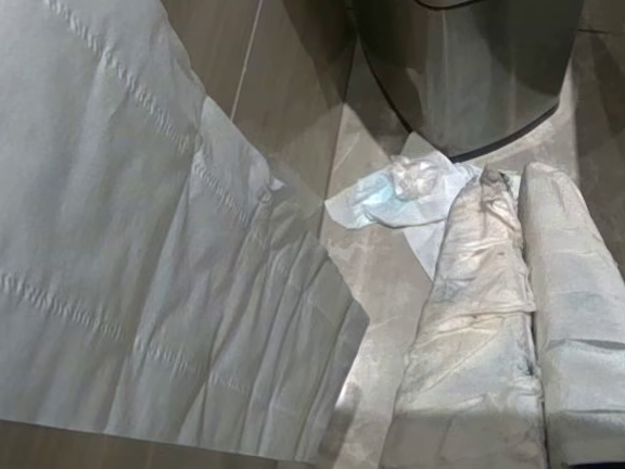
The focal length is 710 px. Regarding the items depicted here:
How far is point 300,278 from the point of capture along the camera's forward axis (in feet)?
1.111

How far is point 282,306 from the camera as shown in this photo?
0.323m

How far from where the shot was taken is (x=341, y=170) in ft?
2.761

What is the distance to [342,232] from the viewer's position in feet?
2.667

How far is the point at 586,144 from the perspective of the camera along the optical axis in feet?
2.611

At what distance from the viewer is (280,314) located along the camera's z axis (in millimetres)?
320

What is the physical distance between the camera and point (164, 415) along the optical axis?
237 mm

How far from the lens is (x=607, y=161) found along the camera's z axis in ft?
2.566

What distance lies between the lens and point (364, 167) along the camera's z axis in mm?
835
